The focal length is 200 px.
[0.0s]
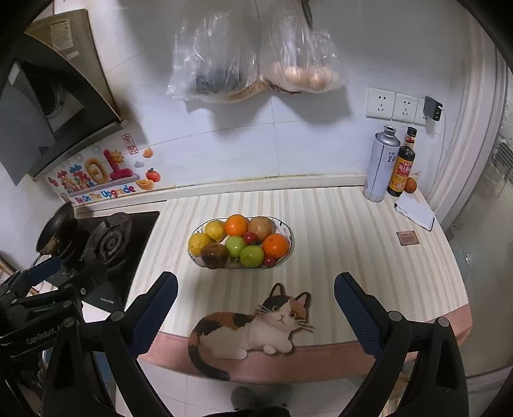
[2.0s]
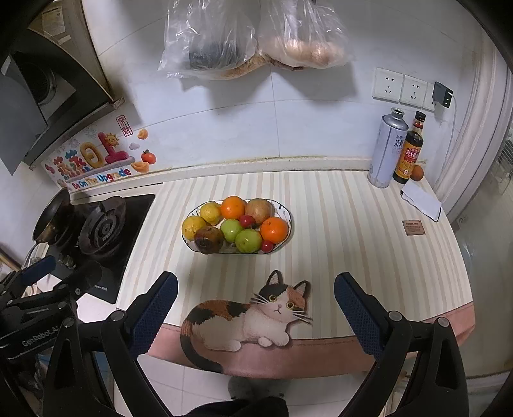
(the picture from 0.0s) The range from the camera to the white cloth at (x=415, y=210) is 0.49 metres.
